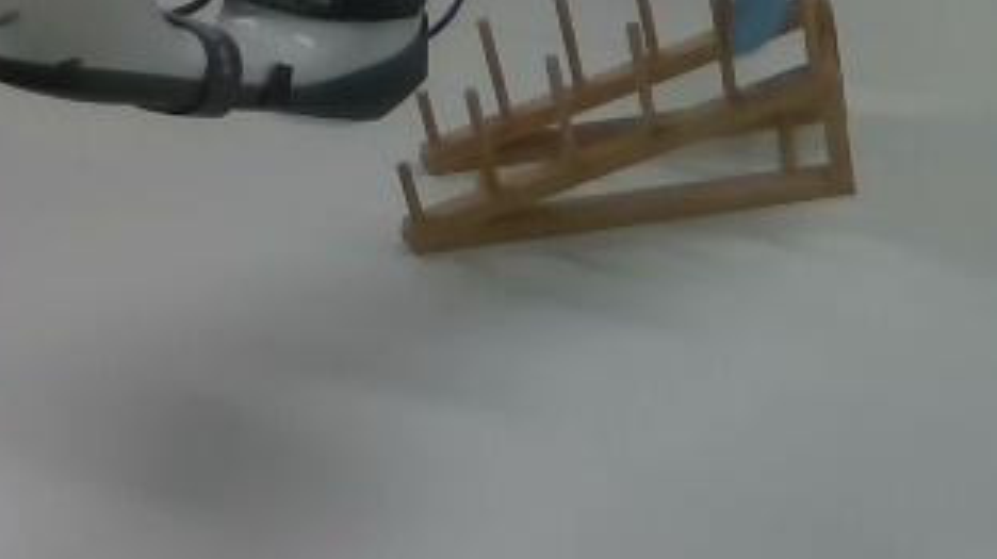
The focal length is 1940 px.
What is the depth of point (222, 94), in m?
0.873
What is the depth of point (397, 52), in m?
0.962
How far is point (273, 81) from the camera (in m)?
0.905
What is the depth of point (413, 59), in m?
0.977
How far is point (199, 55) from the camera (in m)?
0.854
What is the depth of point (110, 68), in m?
0.802
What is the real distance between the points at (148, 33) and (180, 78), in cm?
3.9
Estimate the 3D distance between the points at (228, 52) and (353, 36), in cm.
7.8
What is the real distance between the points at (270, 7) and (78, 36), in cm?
16.1
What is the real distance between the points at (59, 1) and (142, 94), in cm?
8.2
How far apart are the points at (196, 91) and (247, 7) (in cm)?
9.0
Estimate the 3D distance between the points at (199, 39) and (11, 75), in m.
0.090
